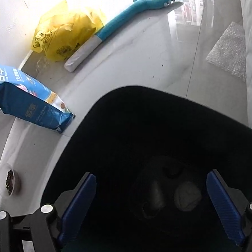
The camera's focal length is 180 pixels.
Query: Determine the distance from the crumpled ball at (186, 195) to point (19, 64). A rough figure will do.
Result: roughly 832 millimeters
Query: Estimate depth: point (197, 51). A rough figure will do.
Result: roughly 527 millimeters
Query: What's the distance to the pet bowl at (9, 182) from the camera position? A rough figure will do.
Result: roughly 566 millimeters
Query: How far back is point (19, 64) relative to the dark teal trash bin at (122, 110), as seen by the camera? A rough figure will do.
Result: roughly 449 millimeters
Query: Compared with point (172, 102), is the crumpled ball at (186, 195) farther from the camera?
Result: yep
Query: What's nearer the camera in this picture, point (147, 218) or point (74, 206)?
Result: point (74, 206)
Query: Who's closer to the camera, point (117, 77) or point (151, 10)?
Result: point (117, 77)
Query: What is the direct line distance between the dark teal trash bin at (122, 110) and the pet bowl at (9, 182)? A rough figure will do.
Result: roughly 641 millimeters
